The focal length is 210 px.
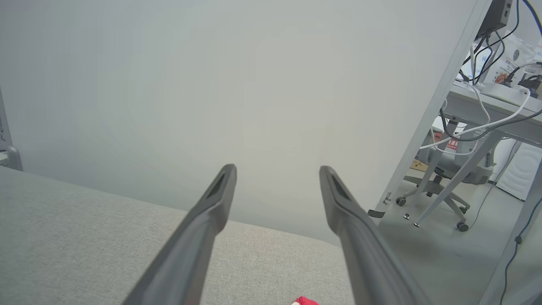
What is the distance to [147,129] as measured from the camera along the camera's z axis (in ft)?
1.707

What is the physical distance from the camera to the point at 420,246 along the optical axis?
119.4cm

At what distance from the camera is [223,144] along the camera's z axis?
0.528 meters

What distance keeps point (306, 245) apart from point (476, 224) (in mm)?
1909

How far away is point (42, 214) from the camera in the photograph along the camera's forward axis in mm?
327

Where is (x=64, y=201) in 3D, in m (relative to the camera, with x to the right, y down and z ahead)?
(-0.380, 0.092, 0.372)

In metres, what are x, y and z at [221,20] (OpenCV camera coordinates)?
(-0.096, -0.268, 0.417)

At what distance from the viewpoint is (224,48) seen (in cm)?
44.1

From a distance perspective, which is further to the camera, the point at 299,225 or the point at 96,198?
the point at 299,225

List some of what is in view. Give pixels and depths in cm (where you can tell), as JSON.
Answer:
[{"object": "office chair", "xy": [449, 169], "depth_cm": 135.0}, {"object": "red garment", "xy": [303, 301]}]

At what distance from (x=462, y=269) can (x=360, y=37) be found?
4.617ft

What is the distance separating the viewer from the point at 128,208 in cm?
40.7

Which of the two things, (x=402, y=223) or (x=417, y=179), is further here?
(x=417, y=179)

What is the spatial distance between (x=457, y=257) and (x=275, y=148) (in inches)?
55.45

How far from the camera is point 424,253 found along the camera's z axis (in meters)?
1.143

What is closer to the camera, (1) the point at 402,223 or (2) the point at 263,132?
(2) the point at 263,132

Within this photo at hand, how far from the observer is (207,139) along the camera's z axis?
1.722 ft

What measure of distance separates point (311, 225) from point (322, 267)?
0.216 metres
